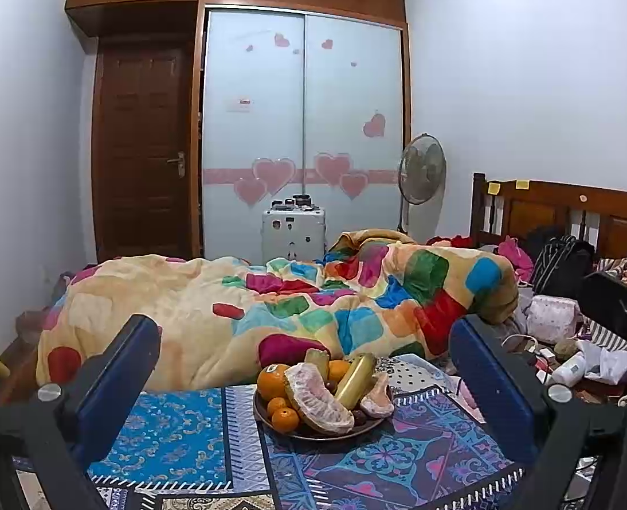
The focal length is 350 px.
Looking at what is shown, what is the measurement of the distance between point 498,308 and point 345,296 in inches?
17.46

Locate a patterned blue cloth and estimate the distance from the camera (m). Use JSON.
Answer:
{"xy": [190, 432], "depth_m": 0.408}

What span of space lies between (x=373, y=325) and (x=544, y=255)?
809mm

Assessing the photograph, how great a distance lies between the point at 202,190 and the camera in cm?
218.9

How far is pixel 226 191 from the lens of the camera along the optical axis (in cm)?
223.0

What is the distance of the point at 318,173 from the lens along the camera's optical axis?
2354mm

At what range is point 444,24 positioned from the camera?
182.9 centimetres

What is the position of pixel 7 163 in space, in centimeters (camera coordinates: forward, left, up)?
(125.0, 157.2, 41.7)

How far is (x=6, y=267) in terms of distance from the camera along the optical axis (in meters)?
1.272

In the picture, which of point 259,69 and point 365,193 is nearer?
point 259,69

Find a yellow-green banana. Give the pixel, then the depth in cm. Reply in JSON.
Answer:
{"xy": [354, 381], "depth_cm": 45.5}

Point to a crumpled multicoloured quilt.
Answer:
(281, 307)

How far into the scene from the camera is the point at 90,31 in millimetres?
1978

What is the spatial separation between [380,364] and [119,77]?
291.3cm

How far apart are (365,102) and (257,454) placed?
2391mm

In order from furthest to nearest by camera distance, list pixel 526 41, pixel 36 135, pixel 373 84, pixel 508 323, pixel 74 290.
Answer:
1. pixel 373 84
2. pixel 36 135
3. pixel 526 41
4. pixel 508 323
5. pixel 74 290

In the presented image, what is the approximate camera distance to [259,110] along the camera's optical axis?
2.159m

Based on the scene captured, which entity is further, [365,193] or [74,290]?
[365,193]

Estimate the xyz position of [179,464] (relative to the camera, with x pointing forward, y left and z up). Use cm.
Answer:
(34.5, 15.6, -25.5)

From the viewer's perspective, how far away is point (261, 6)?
6.334 feet

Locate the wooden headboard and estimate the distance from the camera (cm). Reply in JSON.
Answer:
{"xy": [590, 214], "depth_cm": 113.7}
